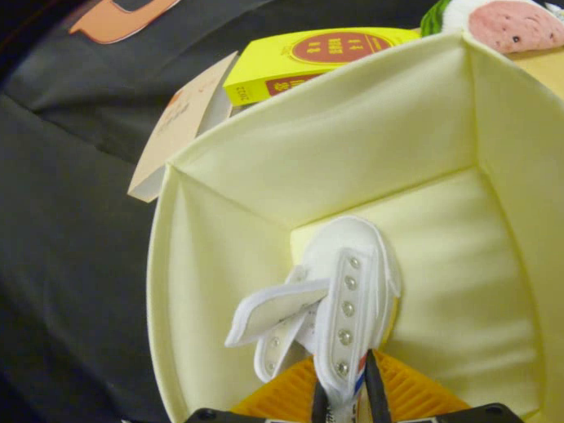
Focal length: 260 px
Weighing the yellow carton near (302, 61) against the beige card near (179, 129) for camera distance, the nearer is the yellow carton.
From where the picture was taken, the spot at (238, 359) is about 12.9 cm away.
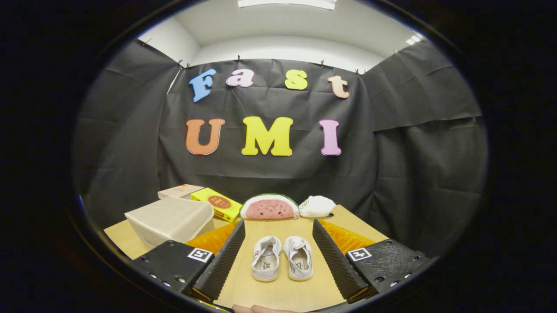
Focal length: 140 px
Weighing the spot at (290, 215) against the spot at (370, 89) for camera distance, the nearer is the spot at (290, 215).
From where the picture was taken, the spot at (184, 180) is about 89.0 cm away.
